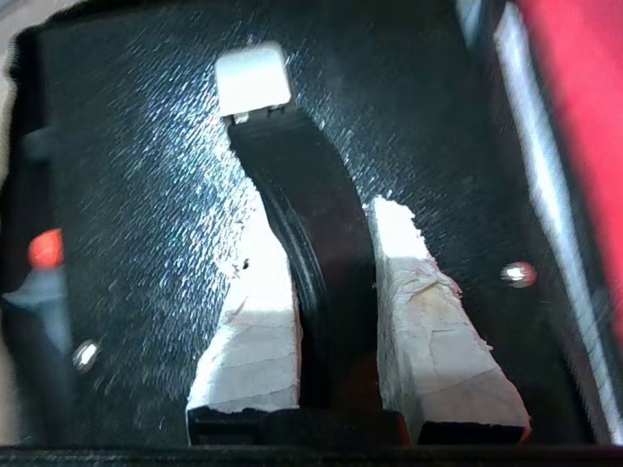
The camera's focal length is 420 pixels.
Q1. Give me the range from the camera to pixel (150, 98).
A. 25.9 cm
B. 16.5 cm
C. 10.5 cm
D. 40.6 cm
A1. B. 16.5 cm

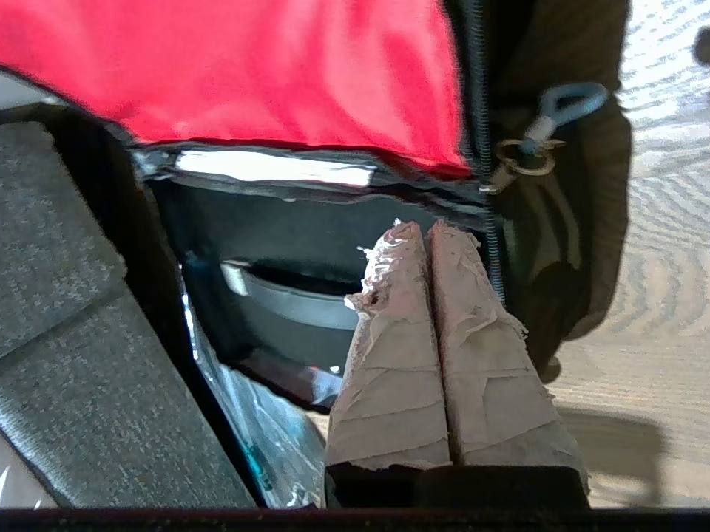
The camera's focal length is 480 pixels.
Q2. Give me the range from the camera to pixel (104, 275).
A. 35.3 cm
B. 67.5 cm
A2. B. 67.5 cm

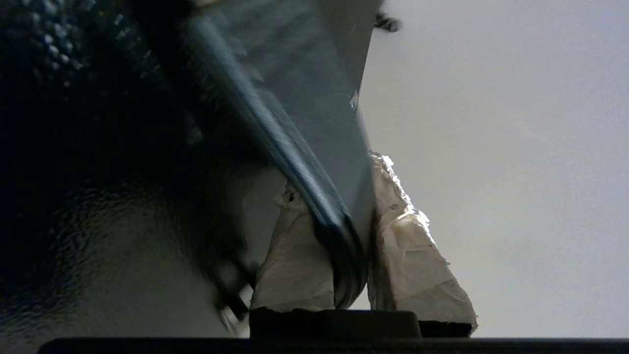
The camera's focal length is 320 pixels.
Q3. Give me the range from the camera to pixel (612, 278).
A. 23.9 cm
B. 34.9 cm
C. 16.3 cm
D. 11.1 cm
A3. B. 34.9 cm

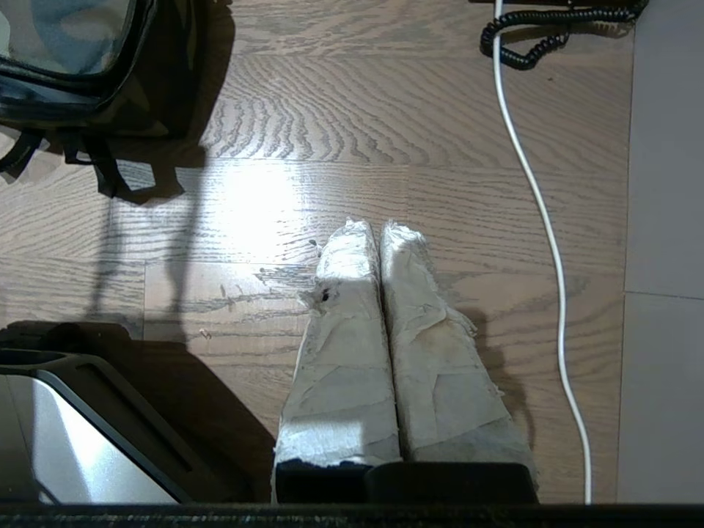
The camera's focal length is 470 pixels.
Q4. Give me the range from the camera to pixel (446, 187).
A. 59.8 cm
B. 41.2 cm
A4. A. 59.8 cm

